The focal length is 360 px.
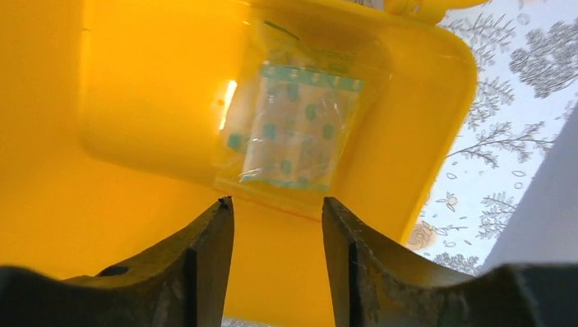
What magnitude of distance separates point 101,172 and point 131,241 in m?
0.080

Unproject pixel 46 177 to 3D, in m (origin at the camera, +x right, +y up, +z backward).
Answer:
(-0.160, -0.010, -0.229)

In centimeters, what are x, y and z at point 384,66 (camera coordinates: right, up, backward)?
(6.2, 6.3, -23.3)

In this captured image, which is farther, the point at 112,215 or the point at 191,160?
the point at 191,160

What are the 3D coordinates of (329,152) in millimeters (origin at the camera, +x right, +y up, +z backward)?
(27, 8, -243)

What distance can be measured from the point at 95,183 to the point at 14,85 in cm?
9.0

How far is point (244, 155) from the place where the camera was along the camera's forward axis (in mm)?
250

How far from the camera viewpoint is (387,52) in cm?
22.7

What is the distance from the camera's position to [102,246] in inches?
8.12

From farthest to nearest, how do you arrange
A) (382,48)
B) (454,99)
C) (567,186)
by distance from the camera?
(567,186) > (382,48) > (454,99)

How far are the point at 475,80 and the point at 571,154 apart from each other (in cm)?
21.3

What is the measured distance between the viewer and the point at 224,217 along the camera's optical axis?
120 millimetres

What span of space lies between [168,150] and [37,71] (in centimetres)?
10.0

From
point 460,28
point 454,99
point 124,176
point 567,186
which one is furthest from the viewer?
point 567,186

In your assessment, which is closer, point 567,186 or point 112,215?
point 112,215

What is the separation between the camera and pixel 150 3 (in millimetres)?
235

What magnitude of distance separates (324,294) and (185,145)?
0.490 feet

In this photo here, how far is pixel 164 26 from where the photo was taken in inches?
9.46

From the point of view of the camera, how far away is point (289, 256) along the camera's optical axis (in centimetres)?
23.1

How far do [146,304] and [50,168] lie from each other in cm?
23.0

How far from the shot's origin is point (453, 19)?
250 millimetres

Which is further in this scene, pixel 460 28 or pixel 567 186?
pixel 567 186

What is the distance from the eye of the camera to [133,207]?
0.246 metres
